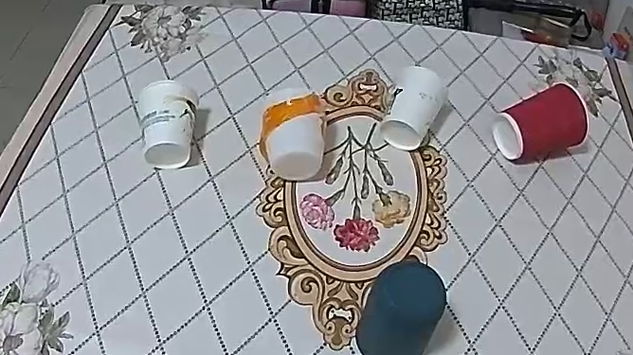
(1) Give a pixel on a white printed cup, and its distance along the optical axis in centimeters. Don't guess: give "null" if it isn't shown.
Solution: [166, 123], 66.4 cm
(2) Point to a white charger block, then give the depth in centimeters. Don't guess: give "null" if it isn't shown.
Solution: null
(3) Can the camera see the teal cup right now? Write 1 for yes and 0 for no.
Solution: 1
